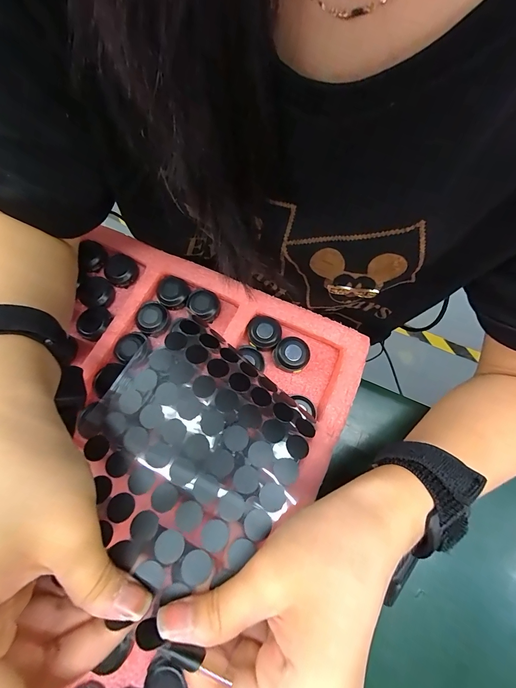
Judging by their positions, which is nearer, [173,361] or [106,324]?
[173,361]

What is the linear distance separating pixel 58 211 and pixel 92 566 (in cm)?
22.1

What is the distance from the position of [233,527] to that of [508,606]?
0.724 ft

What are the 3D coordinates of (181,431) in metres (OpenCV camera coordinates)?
(-0.042, 0.049, 0.172)

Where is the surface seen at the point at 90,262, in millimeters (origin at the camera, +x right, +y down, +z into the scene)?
(-158, -77, 294)

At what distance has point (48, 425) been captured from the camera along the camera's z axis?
13.1 cm

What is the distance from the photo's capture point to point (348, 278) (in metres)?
0.213

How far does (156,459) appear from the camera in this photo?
0.169m

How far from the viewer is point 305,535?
130mm

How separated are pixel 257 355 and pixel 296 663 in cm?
18.5

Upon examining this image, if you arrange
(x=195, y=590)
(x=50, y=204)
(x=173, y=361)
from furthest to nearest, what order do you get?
(x=50, y=204) → (x=173, y=361) → (x=195, y=590)

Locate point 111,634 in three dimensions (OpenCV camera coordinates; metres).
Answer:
(-0.058, 0.114, 0.122)

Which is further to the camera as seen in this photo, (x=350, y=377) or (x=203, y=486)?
(x=350, y=377)

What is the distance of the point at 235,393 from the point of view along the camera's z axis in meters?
0.184

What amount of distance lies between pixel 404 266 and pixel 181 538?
0.647 feet

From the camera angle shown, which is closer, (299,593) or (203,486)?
(299,593)

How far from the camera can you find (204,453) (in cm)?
16.9

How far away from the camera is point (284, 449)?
0.172 meters

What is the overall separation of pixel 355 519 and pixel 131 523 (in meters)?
0.107

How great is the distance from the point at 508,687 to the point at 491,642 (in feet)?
0.077

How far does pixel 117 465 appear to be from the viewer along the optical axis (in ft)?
0.552

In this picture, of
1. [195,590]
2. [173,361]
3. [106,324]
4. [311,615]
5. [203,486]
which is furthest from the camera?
[106,324]

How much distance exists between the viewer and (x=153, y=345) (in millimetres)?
275
